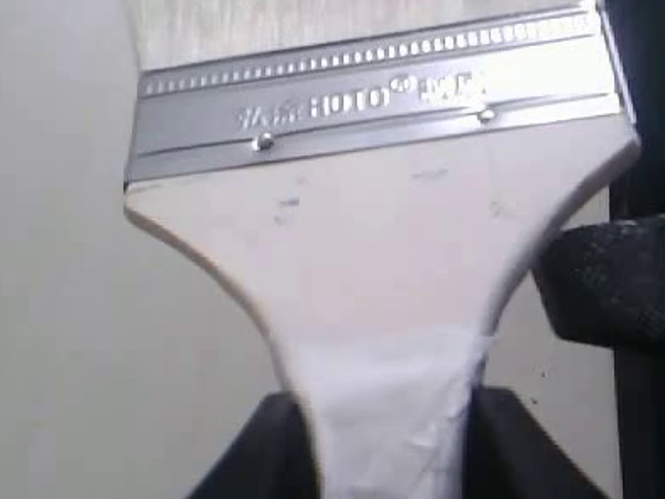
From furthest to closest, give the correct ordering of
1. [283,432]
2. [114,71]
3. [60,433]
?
[114,71]
[60,433]
[283,432]

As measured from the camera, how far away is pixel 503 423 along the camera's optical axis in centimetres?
10.1

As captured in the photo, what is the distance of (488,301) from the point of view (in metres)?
0.12

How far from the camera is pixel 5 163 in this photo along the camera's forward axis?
339 mm

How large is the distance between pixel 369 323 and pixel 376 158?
0.090 ft

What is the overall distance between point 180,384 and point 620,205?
0.757 feet

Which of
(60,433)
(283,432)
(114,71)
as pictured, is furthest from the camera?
(114,71)

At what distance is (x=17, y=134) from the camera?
0.34 metres

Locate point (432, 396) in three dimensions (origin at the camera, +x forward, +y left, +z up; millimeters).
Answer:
(114, -14, -20)

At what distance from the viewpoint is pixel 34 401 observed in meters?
0.31

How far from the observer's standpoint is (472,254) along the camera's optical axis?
0.12 metres

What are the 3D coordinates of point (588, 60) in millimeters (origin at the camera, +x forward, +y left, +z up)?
(133, -42, 31)

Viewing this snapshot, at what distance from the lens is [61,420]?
0.31m

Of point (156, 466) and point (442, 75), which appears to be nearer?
point (442, 75)

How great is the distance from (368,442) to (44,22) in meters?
0.31

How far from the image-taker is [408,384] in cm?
11.5

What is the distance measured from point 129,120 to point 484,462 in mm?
294

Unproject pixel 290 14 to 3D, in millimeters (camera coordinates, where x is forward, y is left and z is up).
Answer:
(145, 7, 41)

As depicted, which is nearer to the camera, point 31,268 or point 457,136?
point 457,136

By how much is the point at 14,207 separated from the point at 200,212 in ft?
0.74

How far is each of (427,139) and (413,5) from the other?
0.03m

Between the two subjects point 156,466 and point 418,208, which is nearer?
point 418,208

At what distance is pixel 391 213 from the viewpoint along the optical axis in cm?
12.8
